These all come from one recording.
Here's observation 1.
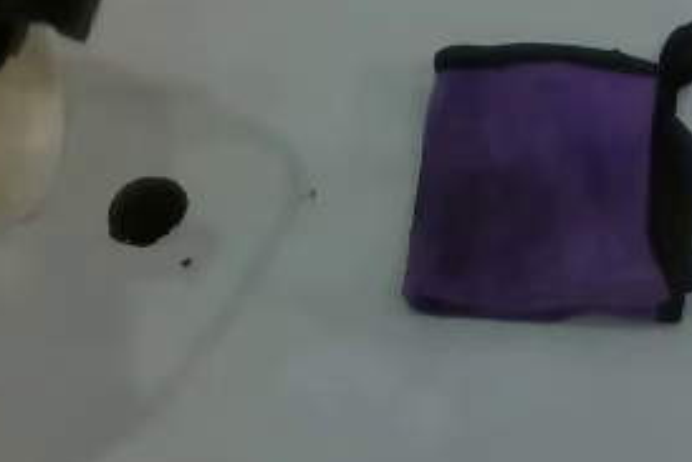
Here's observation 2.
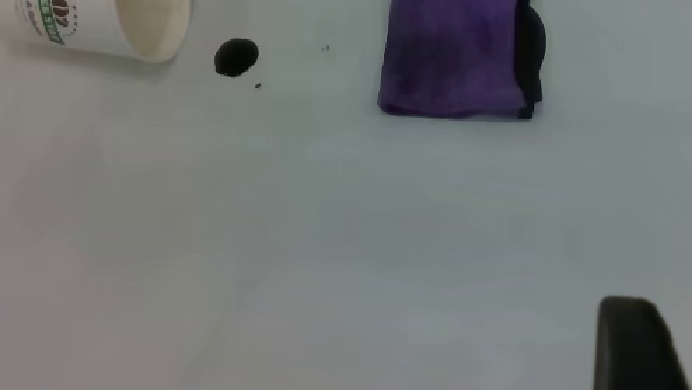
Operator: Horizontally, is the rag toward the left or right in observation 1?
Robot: right
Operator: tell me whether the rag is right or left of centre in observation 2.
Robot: right
